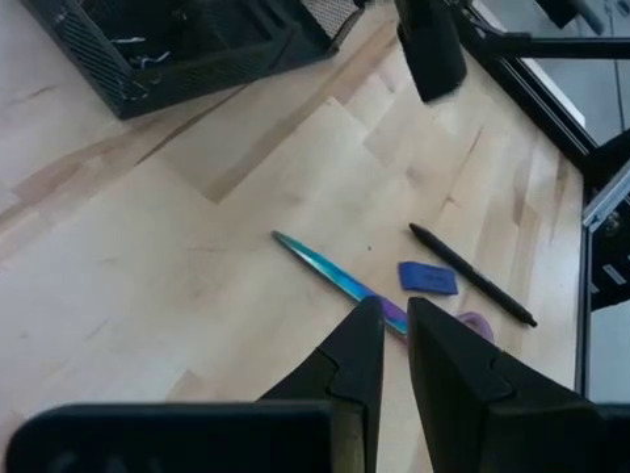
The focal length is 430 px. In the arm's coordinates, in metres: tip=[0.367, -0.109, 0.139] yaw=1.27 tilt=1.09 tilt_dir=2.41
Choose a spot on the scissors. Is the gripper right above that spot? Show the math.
Scissors: at (397, 313)
Where the gripper would land: (203, 403)
Error right in the picture ~ 0.114 m
Error up in the picture ~ 0.072 m
Picture right, in the arm's axes = (cos(yaw), sin(yaw)) = (cos(1.27), sin(1.27)) = (0.296, 0.955)
Picture up, in the arm's axes = (-sin(yaw), cos(yaw)) = (-0.955, 0.296)
Move = error right * picture right + error up * picture up = 0.114 * (0.296, 0.955) + 0.072 * (-0.955, 0.296) = (-0.035, 0.130) m
Target = tip + move = (0.367, -0.109) + (-0.035, 0.130) = (0.332, 0.021) m
Distance to move = sqrt((-0.035)**2 + 0.130**2) = 0.135 m
Lined up (within 0.02 m)? 0.135 >= 0.02, so no
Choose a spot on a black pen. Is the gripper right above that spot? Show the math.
Black pen: at (425, 237)
Where the gripper would land: (203, 403)
Error right in the picture ~ 0.142 m
Error up in the picture ~ 0.140 m
Picture right, in the arm's axes = (cos(yaw), sin(yaw)) = (cos(1.27), sin(1.27)) = (0.296, 0.955)
Picture up, in the arm's axes = (-sin(yaw), cos(yaw)) = (-0.955, 0.296)
Move = error right * picture right + error up * picture up = 0.142 * (0.296, 0.955) + 0.140 * (-0.955, 0.296) = (-0.092, 0.177) m
Target = tip + move = (0.367, -0.109) + (-0.092, 0.177) = (0.275, 0.068) m
Distance to move = sqrt((-0.092)**2 + 0.177**2) = 0.199 m
Lined up (within 0.02 m)? 0.199 >= 0.02, so no
